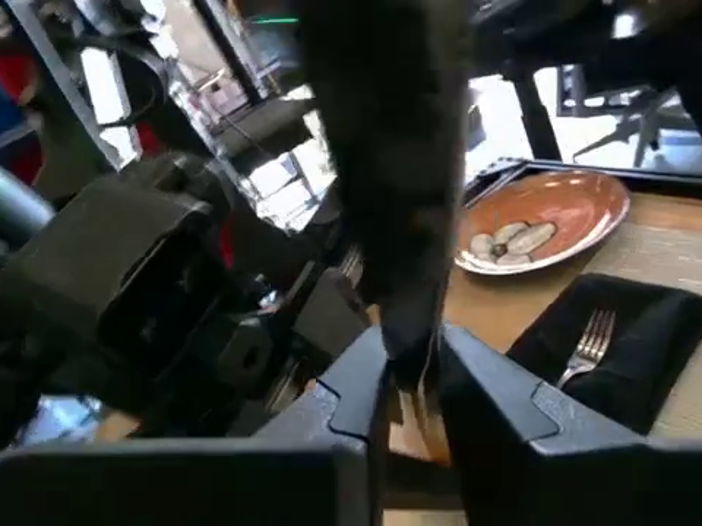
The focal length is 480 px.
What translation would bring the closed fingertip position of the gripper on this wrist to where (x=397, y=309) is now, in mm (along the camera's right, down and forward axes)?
(-9, -11, -29)

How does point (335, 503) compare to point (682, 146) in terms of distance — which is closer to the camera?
point (335, 503)

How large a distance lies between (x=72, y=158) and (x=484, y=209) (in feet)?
1.646

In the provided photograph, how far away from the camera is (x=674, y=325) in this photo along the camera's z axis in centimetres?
35.1

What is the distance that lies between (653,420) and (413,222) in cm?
34.0

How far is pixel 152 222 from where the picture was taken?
0.454 feet

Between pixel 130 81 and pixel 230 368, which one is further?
pixel 130 81

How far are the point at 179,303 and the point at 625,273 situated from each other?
1.420 ft

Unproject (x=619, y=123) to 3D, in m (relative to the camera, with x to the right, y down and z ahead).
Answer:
(1.182, -0.615, 2.018)

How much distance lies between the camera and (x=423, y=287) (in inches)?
2.97

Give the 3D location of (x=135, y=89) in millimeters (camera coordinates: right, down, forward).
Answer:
(-187, -151, 421)

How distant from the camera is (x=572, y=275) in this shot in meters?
0.480

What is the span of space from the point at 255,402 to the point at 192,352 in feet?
0.088

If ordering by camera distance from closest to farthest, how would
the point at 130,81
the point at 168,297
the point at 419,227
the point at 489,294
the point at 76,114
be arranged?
the point at 419,227 → the point at 168,297 → the point at 76,114 → the point at 130,81 → the point at 489,294

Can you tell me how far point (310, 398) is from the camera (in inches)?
2.72

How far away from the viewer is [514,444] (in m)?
0.064

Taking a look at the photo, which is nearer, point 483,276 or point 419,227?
point 419,227

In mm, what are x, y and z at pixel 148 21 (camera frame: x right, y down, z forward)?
(-166, -198, 396)

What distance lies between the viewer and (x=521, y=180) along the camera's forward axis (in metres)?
0.652

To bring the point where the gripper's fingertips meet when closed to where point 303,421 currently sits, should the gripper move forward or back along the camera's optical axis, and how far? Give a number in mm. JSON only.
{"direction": "back", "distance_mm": 46}

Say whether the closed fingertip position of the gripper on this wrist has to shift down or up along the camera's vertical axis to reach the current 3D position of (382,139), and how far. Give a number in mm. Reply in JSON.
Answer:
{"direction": "up", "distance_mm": 34}

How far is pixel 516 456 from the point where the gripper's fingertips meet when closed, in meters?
0.047

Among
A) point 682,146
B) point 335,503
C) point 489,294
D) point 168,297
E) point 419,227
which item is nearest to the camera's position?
point 335,503

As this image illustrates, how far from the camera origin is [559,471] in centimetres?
5.2

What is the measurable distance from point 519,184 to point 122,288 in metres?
0.602

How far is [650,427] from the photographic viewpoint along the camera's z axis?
1.028 ft

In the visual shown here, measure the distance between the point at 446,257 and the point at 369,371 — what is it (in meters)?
0.023
